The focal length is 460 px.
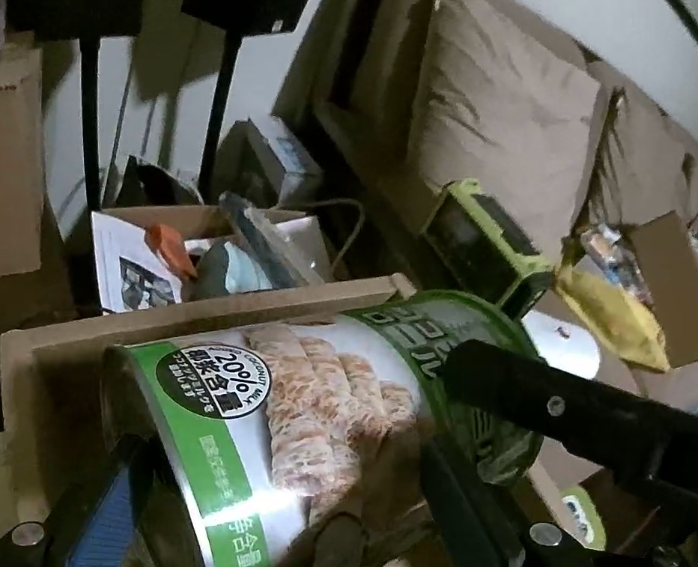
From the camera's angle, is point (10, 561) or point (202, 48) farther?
point (202, 48)

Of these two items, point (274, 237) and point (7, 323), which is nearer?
point (7, 323)

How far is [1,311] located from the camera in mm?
430

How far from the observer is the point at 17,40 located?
0.394 metres

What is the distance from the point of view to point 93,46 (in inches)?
19.54

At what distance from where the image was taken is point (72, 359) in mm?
172

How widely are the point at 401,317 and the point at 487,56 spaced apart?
2.219 feet

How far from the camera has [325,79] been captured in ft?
2.752

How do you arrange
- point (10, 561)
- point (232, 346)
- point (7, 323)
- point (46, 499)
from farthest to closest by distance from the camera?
point (7, 323)
point (46, 499)
point (232, 346)
point (10, 561)

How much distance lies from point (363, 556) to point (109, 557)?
5.8 centimetres

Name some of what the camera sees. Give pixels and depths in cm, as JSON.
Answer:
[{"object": "open cardboard box", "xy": [20, 378], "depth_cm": 14.6}, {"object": "green canister", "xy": [290, 438], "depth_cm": 8.8}]

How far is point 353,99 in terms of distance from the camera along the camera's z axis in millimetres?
829

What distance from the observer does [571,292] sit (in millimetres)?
889

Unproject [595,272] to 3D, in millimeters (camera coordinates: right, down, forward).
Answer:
(533, -36, 902)

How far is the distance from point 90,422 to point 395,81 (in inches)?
28.72

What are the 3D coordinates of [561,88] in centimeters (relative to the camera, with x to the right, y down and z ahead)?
(39.6, -35.9, 73.1)

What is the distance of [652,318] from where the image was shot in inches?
33.28

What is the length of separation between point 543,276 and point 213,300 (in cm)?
33.6
